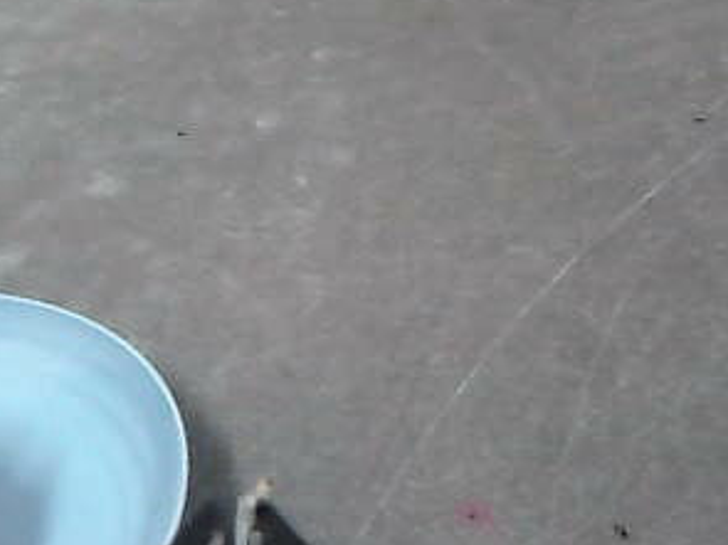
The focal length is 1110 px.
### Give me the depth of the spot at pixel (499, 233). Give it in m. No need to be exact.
roughly 0.42 meters

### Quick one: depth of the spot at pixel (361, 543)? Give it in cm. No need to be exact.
roughly 29 centimeters

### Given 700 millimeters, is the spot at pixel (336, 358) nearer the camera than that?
yes

